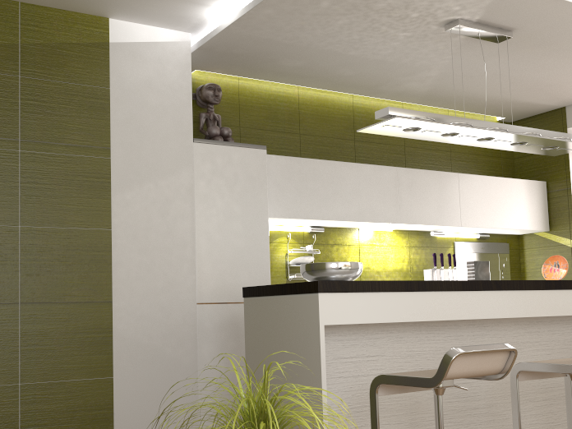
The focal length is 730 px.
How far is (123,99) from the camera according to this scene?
14.0ft

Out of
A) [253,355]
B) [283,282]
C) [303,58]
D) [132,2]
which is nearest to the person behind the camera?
[253,355]

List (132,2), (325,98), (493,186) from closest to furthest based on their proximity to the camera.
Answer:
(132,2), (325,98), (493,186)

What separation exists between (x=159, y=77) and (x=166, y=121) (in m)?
0.27

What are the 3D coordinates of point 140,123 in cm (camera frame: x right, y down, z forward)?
(-87, -54, 431)

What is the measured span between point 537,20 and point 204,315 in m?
2.63

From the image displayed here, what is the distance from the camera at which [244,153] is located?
4.69 m

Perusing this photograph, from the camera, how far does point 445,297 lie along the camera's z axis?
362 centimetres

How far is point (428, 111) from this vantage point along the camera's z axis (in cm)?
631

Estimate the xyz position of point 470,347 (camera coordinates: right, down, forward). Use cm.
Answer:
(69, 50, 277)

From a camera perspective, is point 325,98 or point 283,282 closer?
point 283,282

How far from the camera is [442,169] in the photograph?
249 inches

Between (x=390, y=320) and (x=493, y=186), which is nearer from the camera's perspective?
(x=390, y=320)

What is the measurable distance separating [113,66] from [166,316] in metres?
1.50

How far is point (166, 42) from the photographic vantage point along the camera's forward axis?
14.7ft

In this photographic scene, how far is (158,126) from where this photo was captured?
14.3 ft

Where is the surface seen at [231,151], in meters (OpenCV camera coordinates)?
(-0.35, -0.40, 4.63)

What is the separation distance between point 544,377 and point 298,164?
86.5 inches

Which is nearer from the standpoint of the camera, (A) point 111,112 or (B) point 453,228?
(A) point 111,112

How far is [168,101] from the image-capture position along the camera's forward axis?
14.5ft

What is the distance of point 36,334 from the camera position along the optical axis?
3.80 metres

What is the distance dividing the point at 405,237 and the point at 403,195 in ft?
1.75

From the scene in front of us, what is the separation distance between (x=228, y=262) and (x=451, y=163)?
267cm
